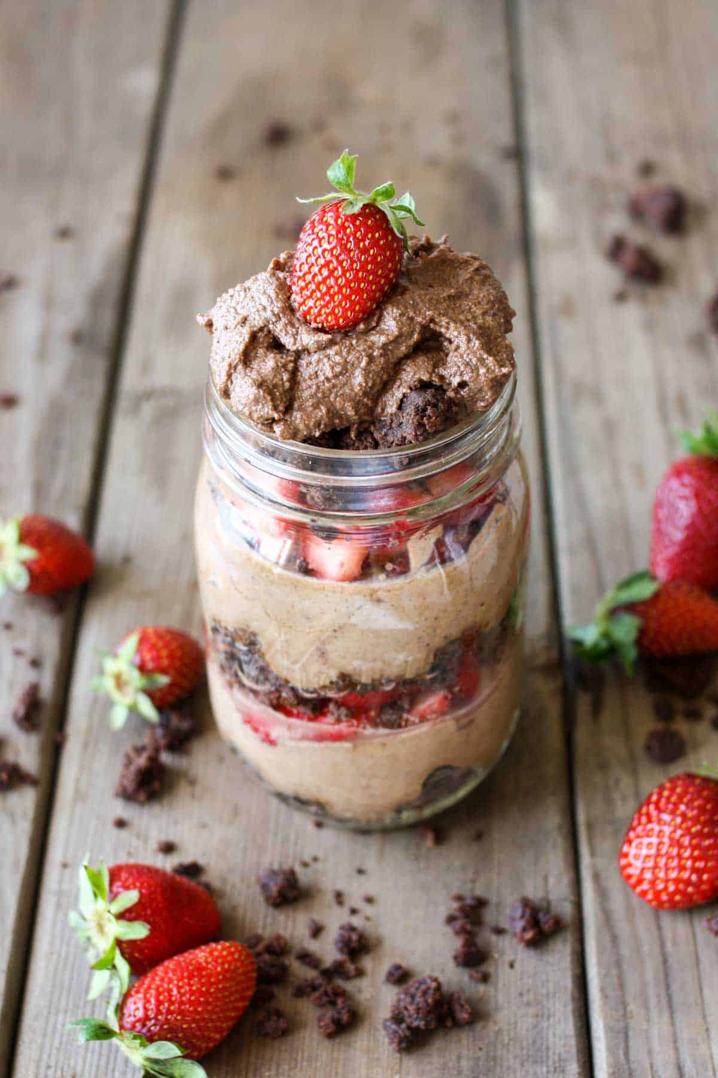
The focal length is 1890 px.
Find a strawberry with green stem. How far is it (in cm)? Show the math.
Position in the image: (179, 1010)
Opposite edges: (80, 1042), (254, 960)
Size in the image = √((254 − 80)² + (1042 − 960)²) = 192 px
Actual size ≈ 5.1 cm
Depth = focal length × actual size / size in the image = 1890 × 5.1 / 192 = 50.2 cm
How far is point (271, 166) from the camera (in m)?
0.749
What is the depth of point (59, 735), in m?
0.582
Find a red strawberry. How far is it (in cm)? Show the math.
Position in the image: (348, 249)
Opposite edges: (320, 327), (382, 184)
Size in the image = √((382 − 320)² + (327 − 184)²) = 156 px
Actual size ≈ 3.8 cm
Depth = focal length × actual size / size in the image = 1890 × 3.8 / 156 = 46.0 cm
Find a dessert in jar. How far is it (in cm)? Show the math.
Position in the image: (363, 521)
Opposite edges: (352, 160), (368, 823)
Size in the image = √((368 − 352)² + (823 − 160)²) = 663 px
Actual size ≈ 17.2 cm
Depth = focal length × actual size / size in the image = 1890 × 17.2 / 663 = 49.0 cm
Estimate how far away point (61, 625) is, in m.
0.609
